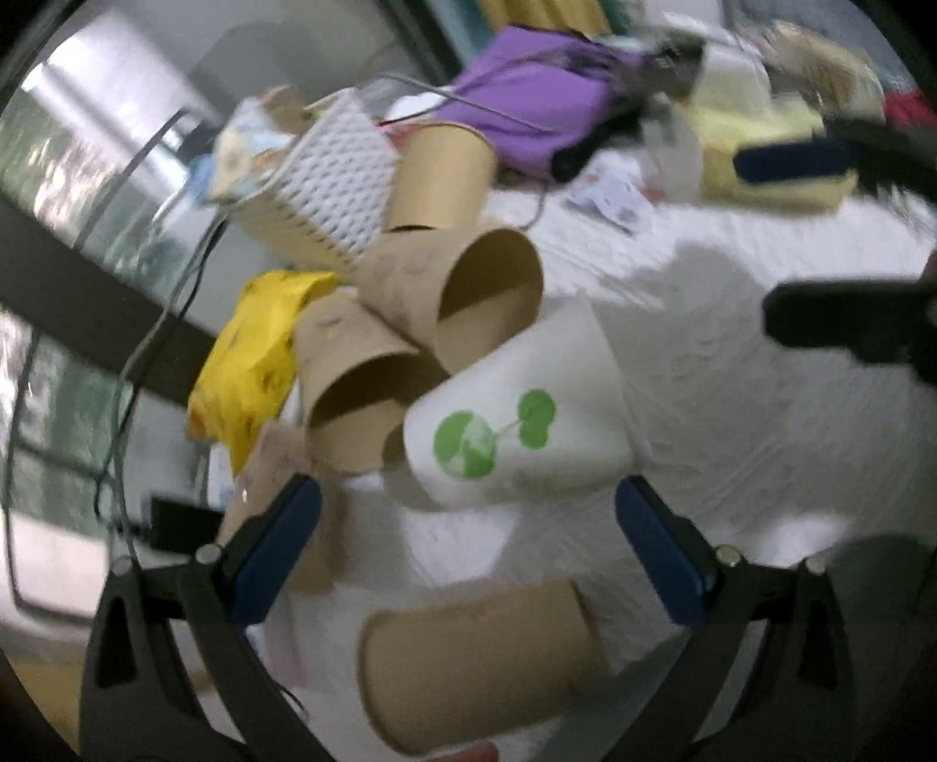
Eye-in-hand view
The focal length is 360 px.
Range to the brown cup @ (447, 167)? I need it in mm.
About 186 millimetres.
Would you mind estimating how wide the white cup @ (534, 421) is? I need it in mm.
About 54 millimetres.
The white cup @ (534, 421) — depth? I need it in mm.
About 108 millimetres.
